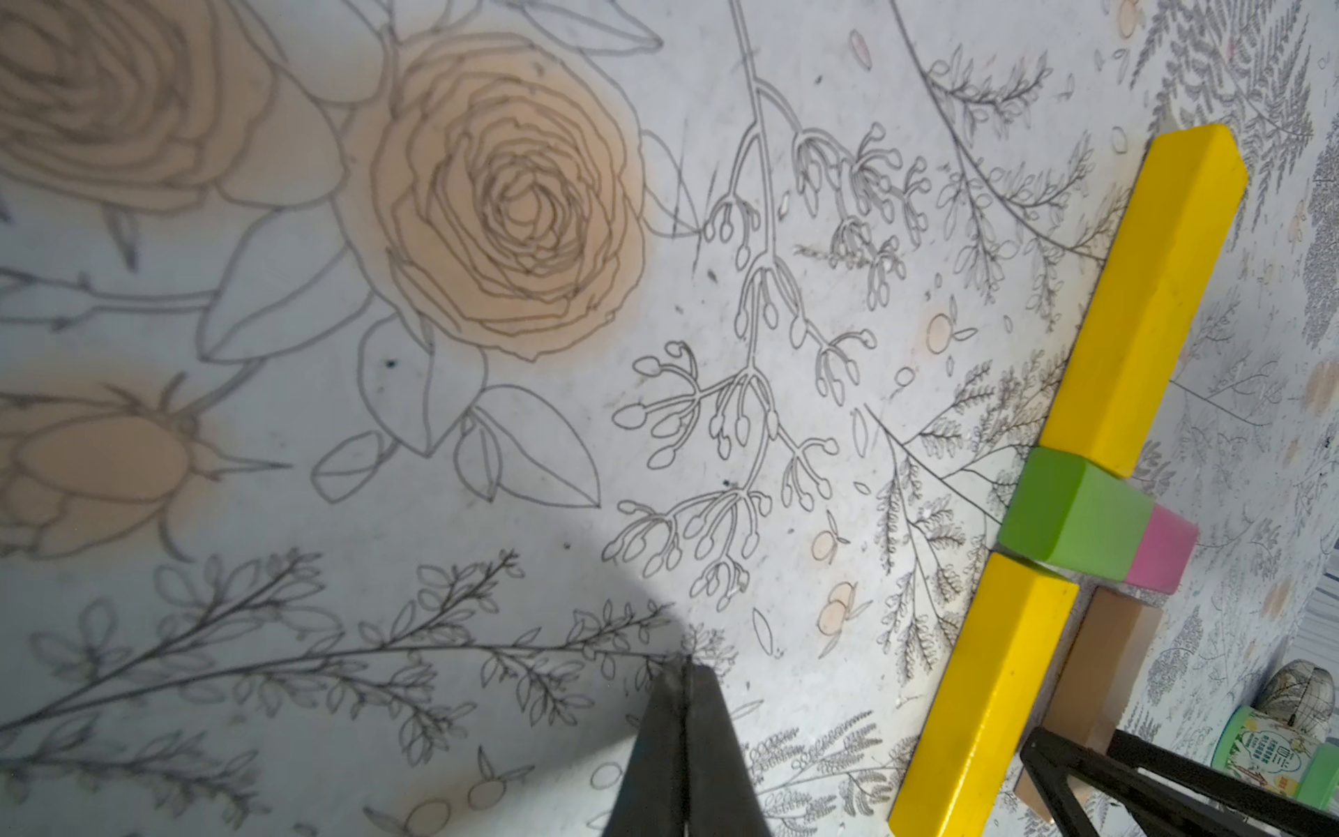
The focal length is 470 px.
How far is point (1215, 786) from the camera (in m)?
0.171
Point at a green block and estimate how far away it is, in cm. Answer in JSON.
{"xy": [1076, 518], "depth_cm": 13.3}
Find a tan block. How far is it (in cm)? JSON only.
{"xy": [1118, 629], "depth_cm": 18.1}
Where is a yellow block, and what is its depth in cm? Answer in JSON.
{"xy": [1025, 597], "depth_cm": 13.4}
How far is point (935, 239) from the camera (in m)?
0.104
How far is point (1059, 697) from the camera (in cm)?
19.2
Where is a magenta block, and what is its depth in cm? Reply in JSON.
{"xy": [1169, 536], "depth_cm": 17.5}
